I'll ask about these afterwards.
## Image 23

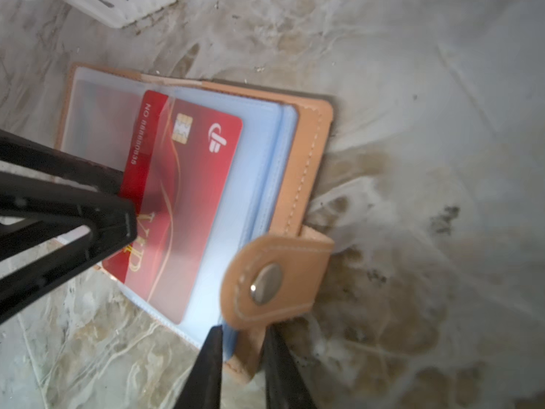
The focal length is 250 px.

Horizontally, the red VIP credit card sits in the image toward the left.
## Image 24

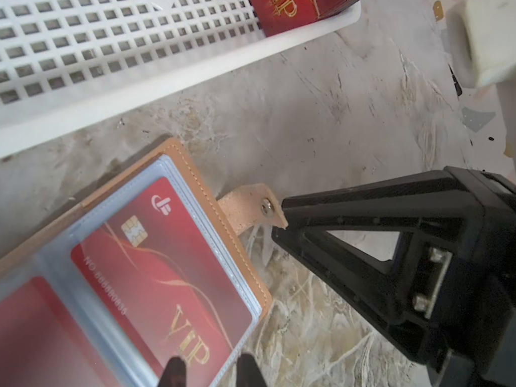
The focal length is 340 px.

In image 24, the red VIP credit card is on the left.
